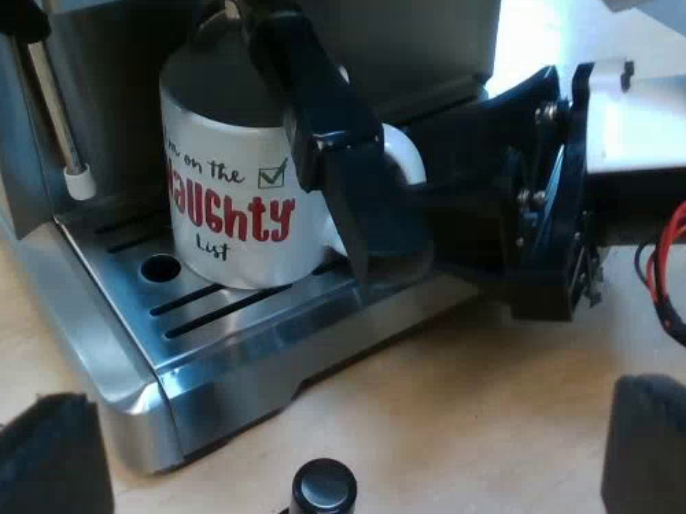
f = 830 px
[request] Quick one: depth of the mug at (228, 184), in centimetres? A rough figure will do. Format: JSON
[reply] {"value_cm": 35}
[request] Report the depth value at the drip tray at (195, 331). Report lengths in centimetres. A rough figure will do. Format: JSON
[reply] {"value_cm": 37}
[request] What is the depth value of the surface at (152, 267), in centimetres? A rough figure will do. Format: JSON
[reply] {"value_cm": 40}
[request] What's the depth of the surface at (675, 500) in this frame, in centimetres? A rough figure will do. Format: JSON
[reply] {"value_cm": 10}
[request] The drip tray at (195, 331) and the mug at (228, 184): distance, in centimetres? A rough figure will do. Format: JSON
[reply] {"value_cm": 7}
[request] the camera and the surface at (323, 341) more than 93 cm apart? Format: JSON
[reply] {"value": false}
